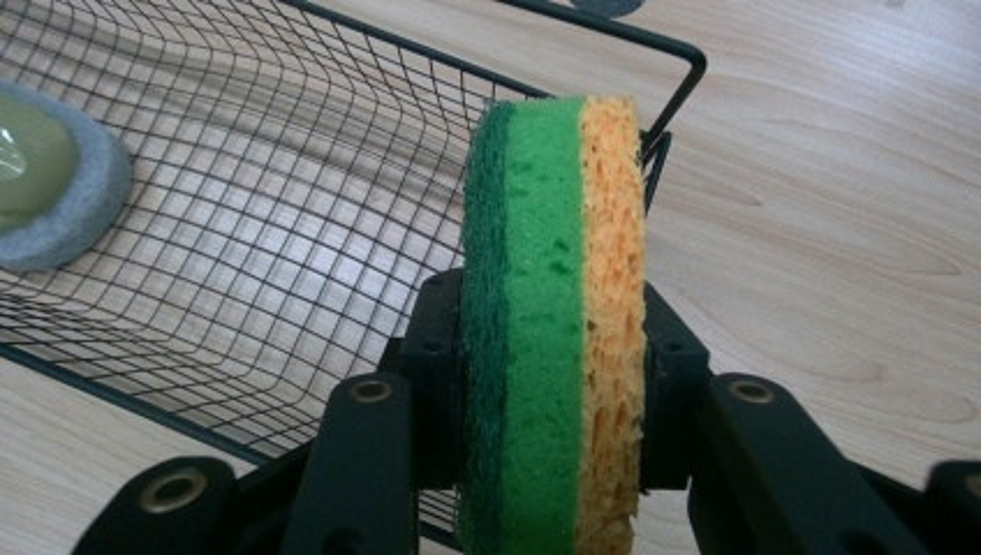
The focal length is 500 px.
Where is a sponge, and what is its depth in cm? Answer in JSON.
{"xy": [56, 213], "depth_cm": 21.5}
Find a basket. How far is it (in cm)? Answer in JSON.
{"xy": [294, 119], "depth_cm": 25.3}
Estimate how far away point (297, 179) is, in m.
0.245
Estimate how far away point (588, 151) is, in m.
0.075
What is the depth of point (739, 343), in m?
0.229
